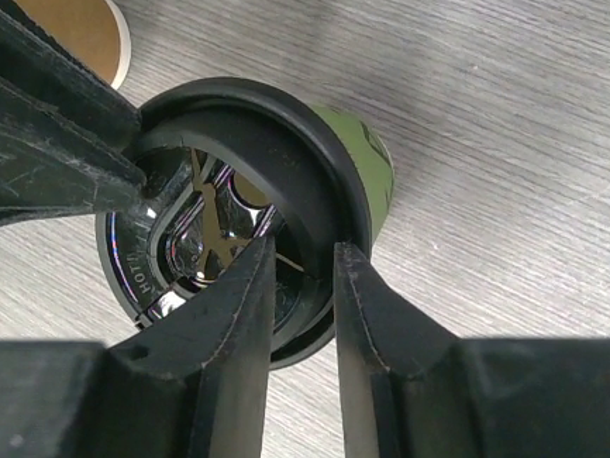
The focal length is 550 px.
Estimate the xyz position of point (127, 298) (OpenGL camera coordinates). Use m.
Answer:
(-0.053, -0.020, -0.167)

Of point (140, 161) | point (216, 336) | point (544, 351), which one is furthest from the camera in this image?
point (140, 161)

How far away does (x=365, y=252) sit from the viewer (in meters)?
0.147

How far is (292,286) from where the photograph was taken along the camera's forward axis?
0.477 feet

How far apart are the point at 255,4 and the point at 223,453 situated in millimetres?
234

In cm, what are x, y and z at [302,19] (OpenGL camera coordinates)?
(-0.1, 9.8, -25.2)

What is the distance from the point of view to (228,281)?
0.362 ft

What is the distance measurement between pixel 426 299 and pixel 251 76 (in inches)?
5.39

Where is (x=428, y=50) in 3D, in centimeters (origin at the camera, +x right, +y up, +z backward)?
(5.4, 7.8, -23.6)

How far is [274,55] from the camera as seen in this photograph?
0.261 m

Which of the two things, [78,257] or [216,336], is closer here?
[216,336]

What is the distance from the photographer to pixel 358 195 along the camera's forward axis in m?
0.144

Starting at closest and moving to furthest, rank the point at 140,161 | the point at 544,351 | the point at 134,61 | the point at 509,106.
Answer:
the point at 544,351, the point at 140,161, the point at 509,106, the point at 134,61

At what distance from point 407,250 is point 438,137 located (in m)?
0.055

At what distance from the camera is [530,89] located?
226mm

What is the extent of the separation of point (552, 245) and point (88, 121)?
0.630 ft

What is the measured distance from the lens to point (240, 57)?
267mm

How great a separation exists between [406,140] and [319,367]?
0.126m

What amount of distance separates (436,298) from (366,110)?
9.3 cm

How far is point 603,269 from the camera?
233 millimetres

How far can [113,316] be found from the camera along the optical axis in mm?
334

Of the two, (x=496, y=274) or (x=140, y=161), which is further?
(x=496, y=274)
